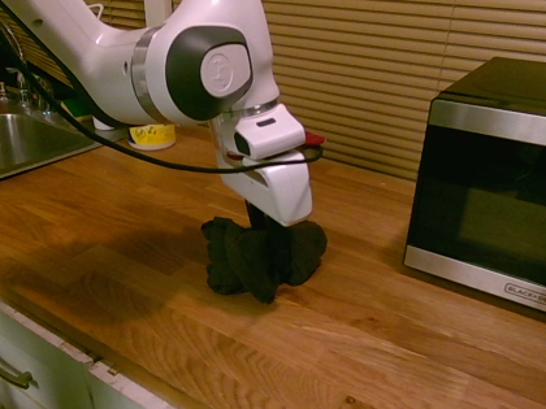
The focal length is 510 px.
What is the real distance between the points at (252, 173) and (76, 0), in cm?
25.0
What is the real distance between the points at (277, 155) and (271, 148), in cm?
1.1
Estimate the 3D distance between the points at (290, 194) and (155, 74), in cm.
17.8
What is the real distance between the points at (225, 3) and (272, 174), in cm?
17.1
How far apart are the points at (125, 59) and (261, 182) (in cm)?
19.2
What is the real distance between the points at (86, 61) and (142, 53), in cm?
7.5
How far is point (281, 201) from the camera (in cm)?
53.6
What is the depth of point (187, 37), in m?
0.453
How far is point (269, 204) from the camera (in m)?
0.574
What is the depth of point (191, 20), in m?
0.469
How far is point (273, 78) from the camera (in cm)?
56.0
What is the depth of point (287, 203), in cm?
53.9
